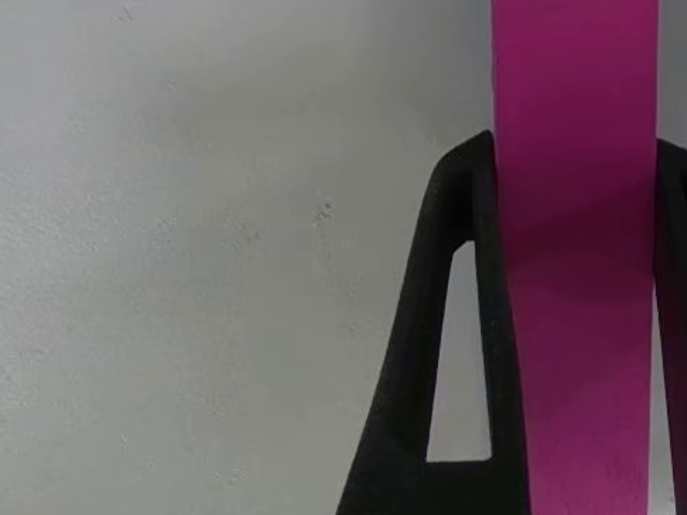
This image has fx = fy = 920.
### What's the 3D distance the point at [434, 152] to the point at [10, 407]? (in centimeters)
8cm.

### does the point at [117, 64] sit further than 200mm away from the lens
No.

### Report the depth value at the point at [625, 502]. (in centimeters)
12cm.

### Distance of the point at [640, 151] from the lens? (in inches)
4in.

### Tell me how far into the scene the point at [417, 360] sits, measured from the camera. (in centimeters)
9cm.

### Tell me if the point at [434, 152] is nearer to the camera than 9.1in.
Yes.

